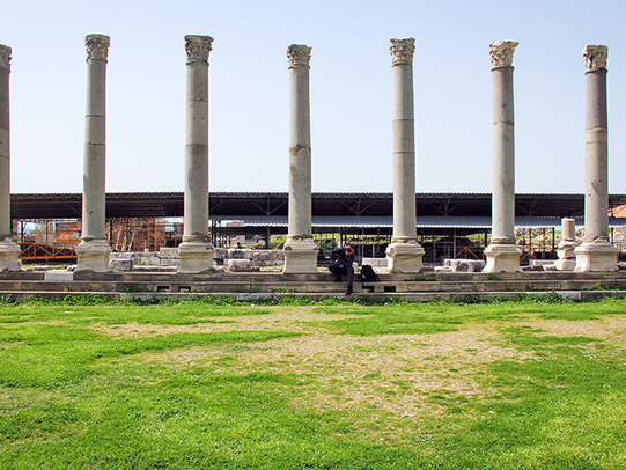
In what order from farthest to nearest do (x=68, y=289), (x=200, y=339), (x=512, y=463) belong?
(x=68, y=289) > (x=200, y=339) > (x=512, y=463)

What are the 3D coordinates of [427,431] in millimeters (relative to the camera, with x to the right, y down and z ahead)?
(1155, 1983, 5759)

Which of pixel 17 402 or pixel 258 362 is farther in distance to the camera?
pixel 258 362

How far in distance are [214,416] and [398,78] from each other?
1497 centimetres

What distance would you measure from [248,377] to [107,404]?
1916 mm

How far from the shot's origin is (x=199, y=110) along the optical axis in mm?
17860

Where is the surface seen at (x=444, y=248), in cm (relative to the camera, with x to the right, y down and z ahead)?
(995, 101, 4313)

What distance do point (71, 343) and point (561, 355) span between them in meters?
8.09

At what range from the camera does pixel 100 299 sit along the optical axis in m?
15.9

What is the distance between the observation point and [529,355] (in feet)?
29.8

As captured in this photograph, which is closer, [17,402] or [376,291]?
[17,402]

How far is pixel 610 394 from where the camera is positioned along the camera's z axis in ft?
22.7

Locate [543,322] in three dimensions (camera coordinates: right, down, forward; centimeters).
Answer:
(512, 194, 1277)

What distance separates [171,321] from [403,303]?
22.3 feet

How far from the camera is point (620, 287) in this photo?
18.3 metres

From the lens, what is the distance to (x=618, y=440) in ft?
18.1

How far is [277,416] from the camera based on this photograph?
6.01 m

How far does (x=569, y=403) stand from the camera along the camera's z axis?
6558mm

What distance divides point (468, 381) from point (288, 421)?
2.87 m

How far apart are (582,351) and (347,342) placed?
152 inches

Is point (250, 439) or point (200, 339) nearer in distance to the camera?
point (250, 439)

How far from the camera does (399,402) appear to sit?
6672mm

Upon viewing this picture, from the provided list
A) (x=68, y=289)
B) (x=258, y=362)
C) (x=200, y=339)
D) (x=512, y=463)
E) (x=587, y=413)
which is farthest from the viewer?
(x=68, y=289)
